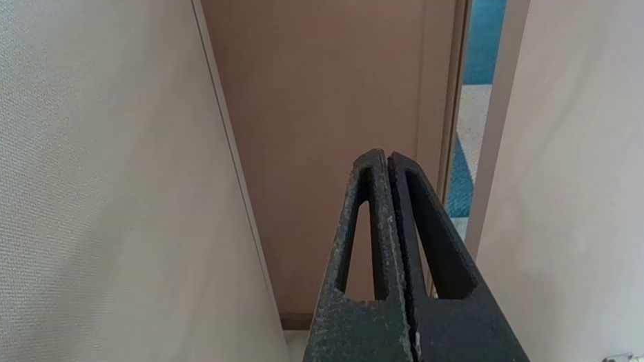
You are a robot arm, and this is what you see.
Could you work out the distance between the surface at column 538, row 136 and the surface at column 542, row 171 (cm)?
~5.4 cm

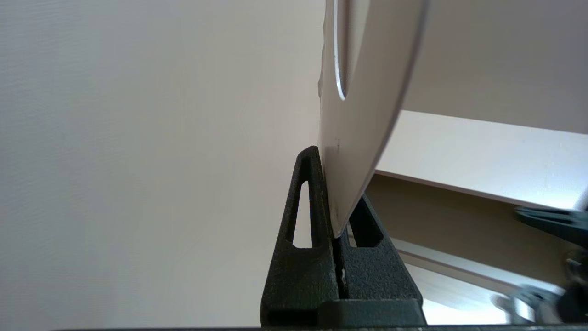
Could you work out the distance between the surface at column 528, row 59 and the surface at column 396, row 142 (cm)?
~50.1 cm

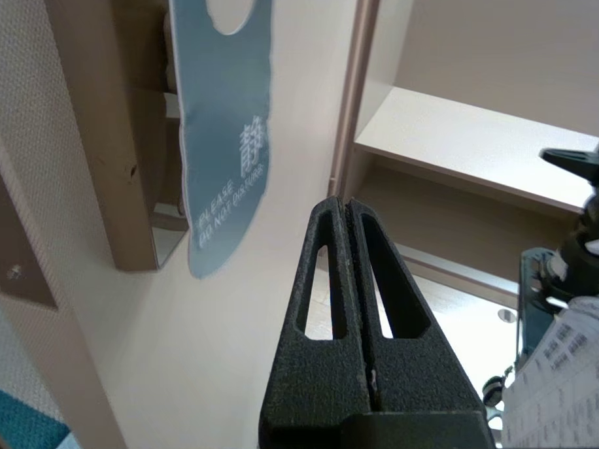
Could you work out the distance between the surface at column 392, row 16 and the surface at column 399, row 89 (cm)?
~37.5 cm

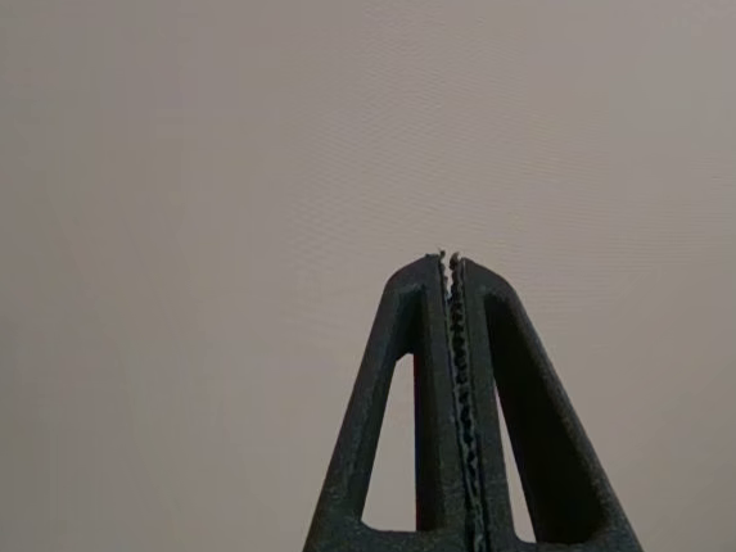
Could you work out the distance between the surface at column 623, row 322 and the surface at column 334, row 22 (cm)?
~27.9 cm

